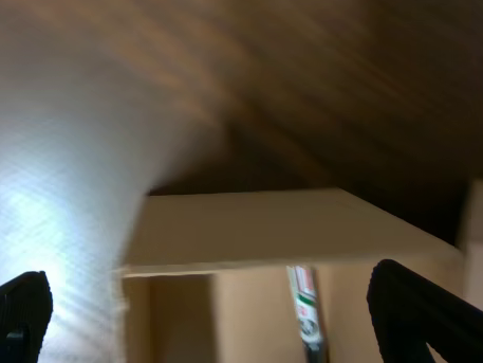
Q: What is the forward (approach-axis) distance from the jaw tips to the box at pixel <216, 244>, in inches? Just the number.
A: 1.9
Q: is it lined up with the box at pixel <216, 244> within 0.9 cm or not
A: nope
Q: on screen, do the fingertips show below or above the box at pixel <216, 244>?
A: below
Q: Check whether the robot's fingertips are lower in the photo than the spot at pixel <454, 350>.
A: nope
